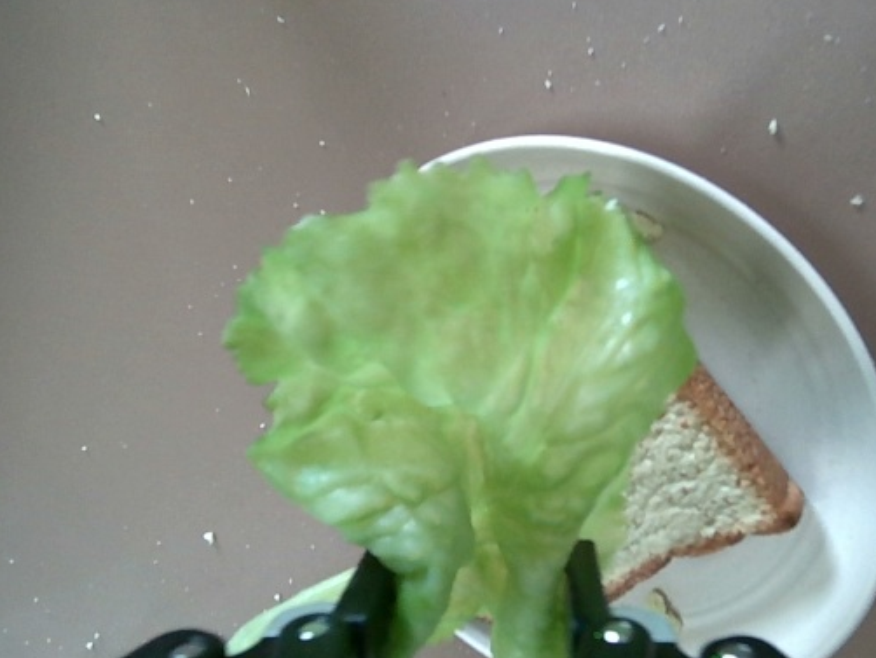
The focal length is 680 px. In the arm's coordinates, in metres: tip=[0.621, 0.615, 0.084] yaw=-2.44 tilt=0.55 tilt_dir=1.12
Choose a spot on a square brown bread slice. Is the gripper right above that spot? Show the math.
Square brown bread slice: pixel (702, 486)
Going straight down, the gripper lands at: (485, 578)
Offset right in the image ≈ 0.035 m
Offset up in the image ≈ 0.000 m
Image right, in the arm's axes = (cos(yaw), sin(yaw)) = (cos(-2.44), sin(-2.44)) = (-0.764, -0.645)
Image up, in the arm's axes = (-sin(yaw), cos(yaw)) = (0.645, -0.764)
Move = offset right × image right + offset up × image up = 0.035 × (-0.764, -0.645) + 0.000 × (0.645, -0.764) = (-0.027, -0.023) m
New position = tip + move = (0.621, 0.615) + (-0.027, -0.023) = (0.594, 0.592) m
Distance to move = √((-0.027)² + (-0.023)²) = 0.035 m
Lined up (within 0.02 m)? 0.035 ≥ 0.02, so no
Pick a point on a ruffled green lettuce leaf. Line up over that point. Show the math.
Ruffled green lettuce leaf: pixel (466, 383)
Going straight down, the gripper lands at: (485, 578)
Offset right in the image ≈ 0.004 m
Offset up in the image ≈ 0.056 m
Image right, in the arm's axes = (cos(yaw), sin(yaw)) = (cos(-2.44), sin(-2.44)) = (-0.764, -0.645)
Image up, in the arm's axes = (-sin(yaw), cos(yaw)) = (0.645, -0.764)
Move = offset right × image right + offset up × image up = 0.004 × (-0.764, -0.645) + 0.056 × (0.645, -0.764) = (0.033, -0.045) m
New position = tip + move = (0.621, 0.615) + (0.033, -0.045) = (0.654, 0.570) m
Distance to move = √(0.033² + (-0.045)²) = 0.056 m
Already lined up (within 0.02 m)? 0.056 ≥ 0.02, so no
